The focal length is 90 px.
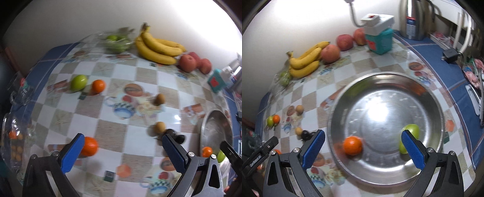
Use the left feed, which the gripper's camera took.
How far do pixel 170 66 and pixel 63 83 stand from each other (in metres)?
0.382

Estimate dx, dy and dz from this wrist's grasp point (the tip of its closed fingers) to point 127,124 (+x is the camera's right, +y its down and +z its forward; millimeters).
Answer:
(12, 4, 69)

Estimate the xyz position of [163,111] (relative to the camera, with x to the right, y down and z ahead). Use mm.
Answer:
(102, 12, 214)

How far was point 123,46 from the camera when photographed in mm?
281

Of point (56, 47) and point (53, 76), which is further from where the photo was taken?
point (56, 47)

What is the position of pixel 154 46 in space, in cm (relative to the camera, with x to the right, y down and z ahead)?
(10.8, -20.7, 25.5)

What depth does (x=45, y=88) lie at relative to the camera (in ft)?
0.795

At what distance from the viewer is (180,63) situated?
273 millimetres

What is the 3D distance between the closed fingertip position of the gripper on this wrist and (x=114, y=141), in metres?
0.066

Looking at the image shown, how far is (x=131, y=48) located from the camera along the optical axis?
1.105ft

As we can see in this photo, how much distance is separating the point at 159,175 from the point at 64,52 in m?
0.592

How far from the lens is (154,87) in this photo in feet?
0.796

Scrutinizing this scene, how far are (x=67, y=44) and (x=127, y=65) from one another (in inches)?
16.93

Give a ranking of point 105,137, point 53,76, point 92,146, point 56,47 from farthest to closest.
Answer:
point 56,47
point 53,76
point 105,137
point 92,146

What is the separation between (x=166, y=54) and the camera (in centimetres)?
26.7

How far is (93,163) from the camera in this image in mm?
160

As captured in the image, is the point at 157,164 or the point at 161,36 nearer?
the point at 157,164

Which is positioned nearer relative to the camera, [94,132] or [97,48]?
[94,132]

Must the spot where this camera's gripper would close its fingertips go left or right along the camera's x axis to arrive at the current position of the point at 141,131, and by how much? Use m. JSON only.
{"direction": "right", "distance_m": 0.042}

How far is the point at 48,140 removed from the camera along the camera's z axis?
0.172 metres

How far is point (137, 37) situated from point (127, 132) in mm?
318

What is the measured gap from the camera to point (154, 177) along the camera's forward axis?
0.146 meters

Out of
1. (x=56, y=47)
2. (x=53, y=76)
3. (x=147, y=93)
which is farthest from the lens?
(x=56, y=47)

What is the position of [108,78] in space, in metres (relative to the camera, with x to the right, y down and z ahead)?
(-0.040, -0.081, 0.254)

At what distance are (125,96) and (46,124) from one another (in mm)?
233

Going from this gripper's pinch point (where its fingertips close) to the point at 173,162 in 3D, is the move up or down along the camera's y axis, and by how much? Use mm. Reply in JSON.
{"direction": "down", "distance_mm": 21}

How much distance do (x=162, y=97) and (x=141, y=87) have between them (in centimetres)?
6.4
